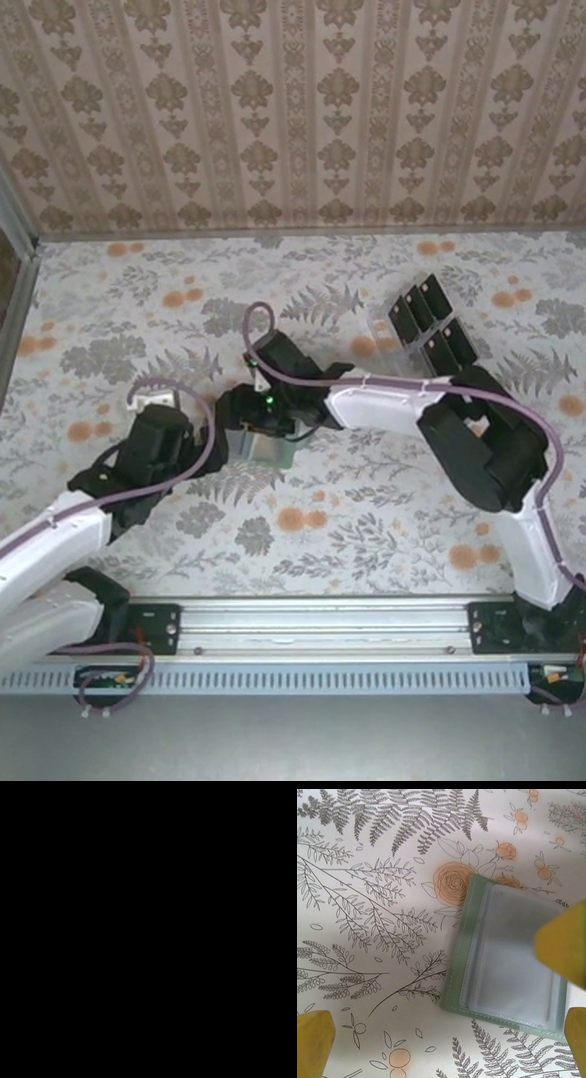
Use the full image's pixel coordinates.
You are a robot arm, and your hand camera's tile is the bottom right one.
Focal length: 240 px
**Question:** Relative to the hand, does the card holder near <509, 964> fall on the left or right?
**Answer:** right

**Question:** What's the approach-axis offset to the card holder near <509, 964> from the fingertips?
**Answer:** approximately 7.1 centimetres

